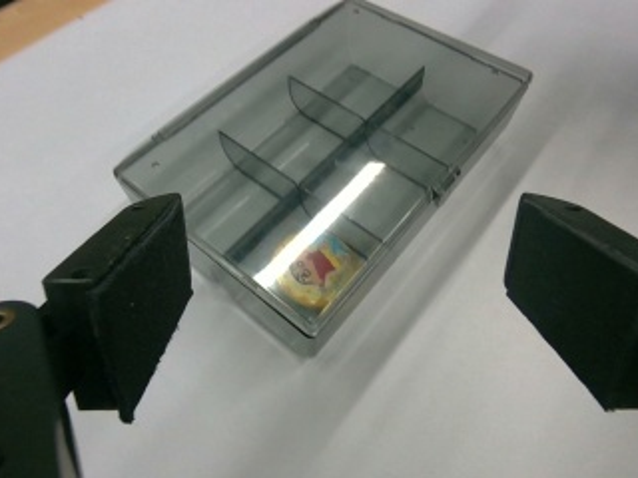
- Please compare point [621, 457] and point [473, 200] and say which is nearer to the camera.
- Point [621, 457]
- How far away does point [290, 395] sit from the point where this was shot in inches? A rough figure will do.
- 8 in
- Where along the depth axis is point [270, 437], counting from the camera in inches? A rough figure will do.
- 7 in
